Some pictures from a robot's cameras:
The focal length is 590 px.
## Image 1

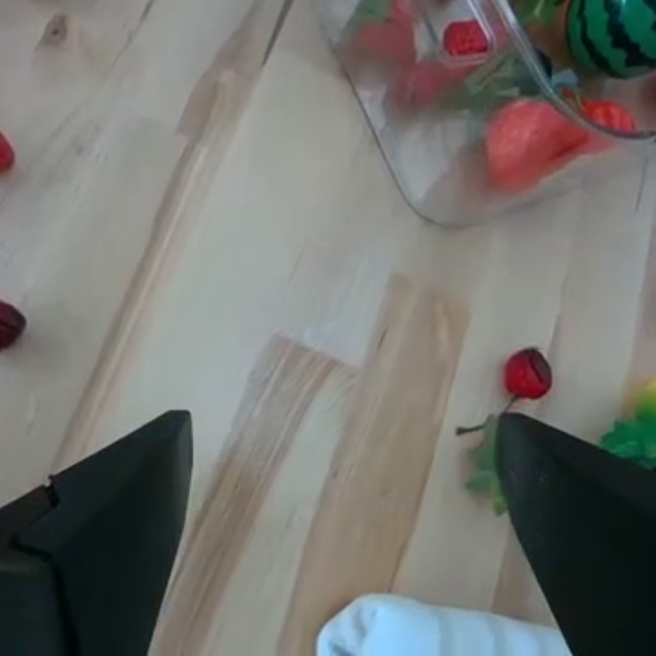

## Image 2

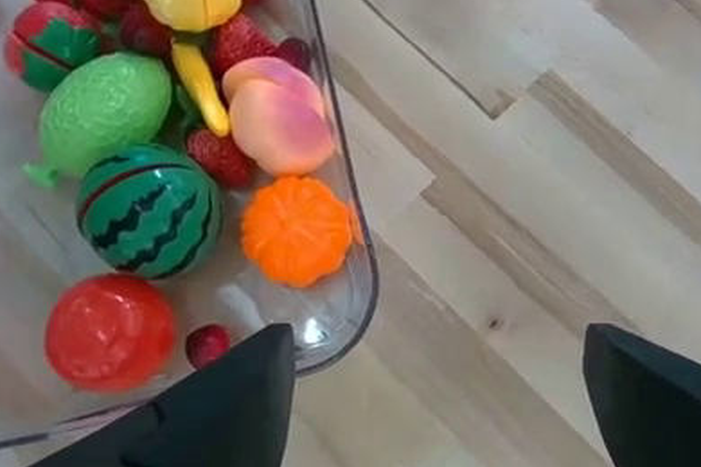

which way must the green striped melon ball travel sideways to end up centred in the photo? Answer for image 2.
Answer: Right
